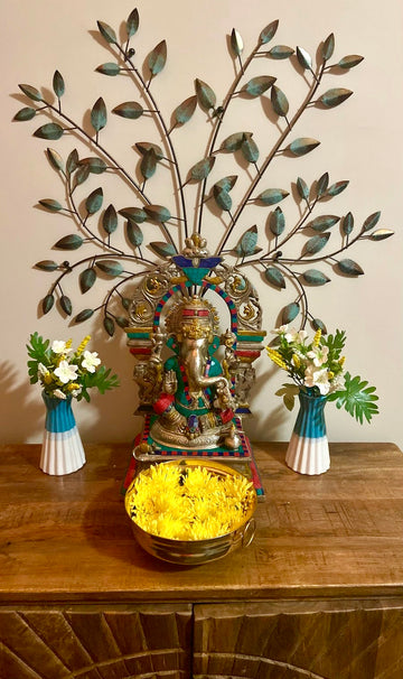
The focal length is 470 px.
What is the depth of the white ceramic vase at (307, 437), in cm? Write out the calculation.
Edges: (309, 389), (309, 476)
Actual size ≈ 20.9 cm
Size in pixels = 476 - 389 = 87 px
Depth = focal length · actual size / size in pixels = 470 · 20.9 / 87 = 112.9 cm
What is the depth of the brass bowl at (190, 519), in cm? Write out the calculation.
Edges: (124, 504), (256, 504)
Actual size ≈ 23.4 cm
Size in pixels = 256 - 124 = 132 px
Depth = focal length · actual size / size in pixels = 470 · 23.4 / 132 = 83.3 cm
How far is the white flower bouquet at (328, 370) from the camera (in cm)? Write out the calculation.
Edges: (276, 393), (376, 394)
Actual size ≈ 24.1 cm
Size in pixels = √((376 - 276)² + (394 - 393)²) = 100 px
Depth = focal length · actual size / size in pixels = 470 · 24.1 / 100 = 113.3 cm
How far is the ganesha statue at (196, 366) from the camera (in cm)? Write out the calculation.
Edges: (194, 295), (193, 448)
Actual size ≈ 36.6 cm
Size in pixels = √((194 - 193)² + (448 - 295)²) = 153 px
Depth = focal length · actual size / size in pixels = 470 · 36.6 / 153 = 112.4 cm
